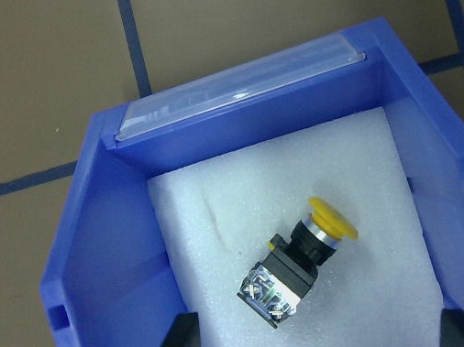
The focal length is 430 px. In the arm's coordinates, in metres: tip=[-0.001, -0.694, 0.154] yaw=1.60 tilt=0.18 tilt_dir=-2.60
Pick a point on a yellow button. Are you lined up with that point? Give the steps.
Yellow button: pixel (300, 257)
Where the gripper would land: (320, 272)
Gap right in the image ~ -0.013 m
Gap up in the image ~ 0.009 m
Image right, in the arm's axes = (cos(yaw), sin(yaw)) = (cos(1.60), sin(1.60)) = (-0.029, 1.000)
Image up, in the arm's axes = (-sin(yaw), cos(yaw)) = (-1.000, -0.029)
Move = gap right * image right + gap up * image up = -0.013 * (-0.029, 1.000) + 0.009 * (-1.000, -0.029) = (-0.009, -0.013) m
New position = tip + move = (-0.001, -0.694) + (-0.009, -0.013) = (-0.010, -0.707) m
Length of the move = sqrt((-0.009)**2 + (-0.013)**2) = 0.016 m
Lined up (within 0.02 m)? 0.016 < 0.02, so yes
